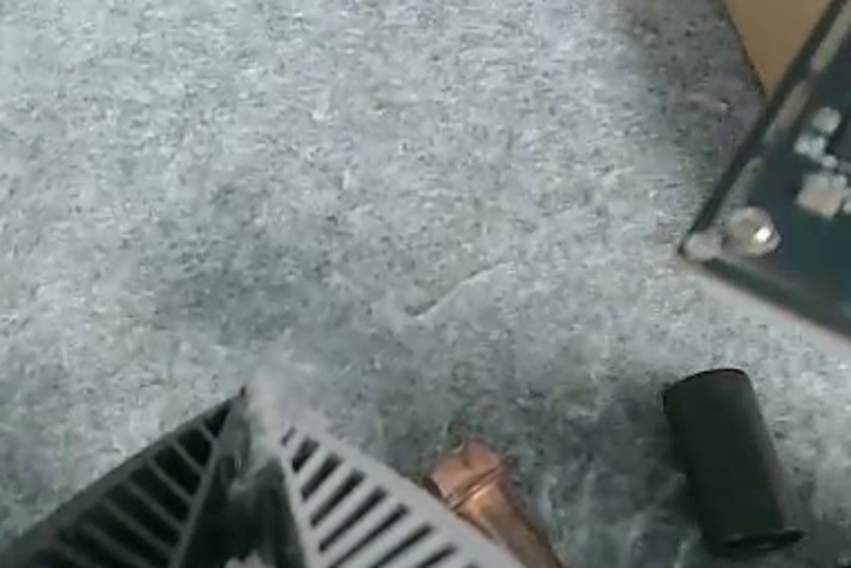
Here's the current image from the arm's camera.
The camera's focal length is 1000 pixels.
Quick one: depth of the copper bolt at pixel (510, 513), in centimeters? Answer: 19.6 centimeters
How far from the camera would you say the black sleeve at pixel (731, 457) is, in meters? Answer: 0.199 meters
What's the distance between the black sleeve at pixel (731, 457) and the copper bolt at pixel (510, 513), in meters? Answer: 0.045 meters
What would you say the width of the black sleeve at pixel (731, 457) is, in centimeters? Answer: 1.8 centimeters
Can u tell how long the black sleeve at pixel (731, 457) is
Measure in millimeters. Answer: 36 millimeters
